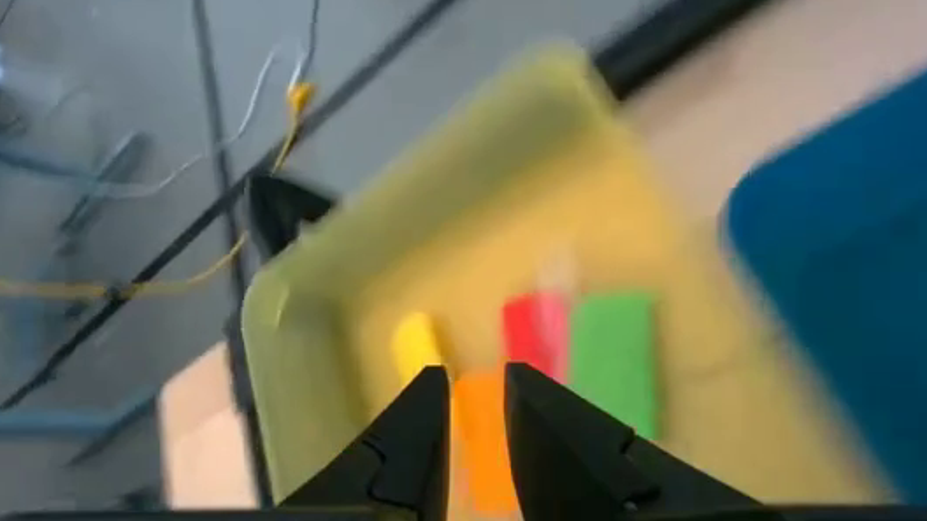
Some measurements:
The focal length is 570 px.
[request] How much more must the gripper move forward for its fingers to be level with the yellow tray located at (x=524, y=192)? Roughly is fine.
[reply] 7 inches
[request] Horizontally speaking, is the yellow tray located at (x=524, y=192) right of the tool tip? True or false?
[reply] true
